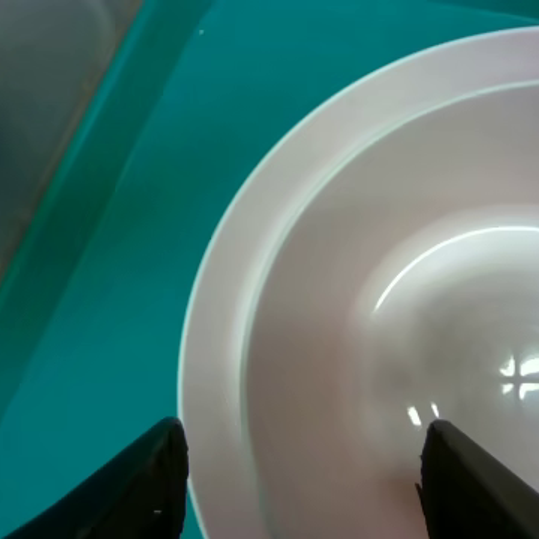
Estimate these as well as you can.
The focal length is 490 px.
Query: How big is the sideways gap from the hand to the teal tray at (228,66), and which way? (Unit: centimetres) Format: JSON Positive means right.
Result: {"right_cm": -3.0}
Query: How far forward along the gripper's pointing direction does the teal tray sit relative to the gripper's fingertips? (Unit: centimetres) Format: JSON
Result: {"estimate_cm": 13.5}
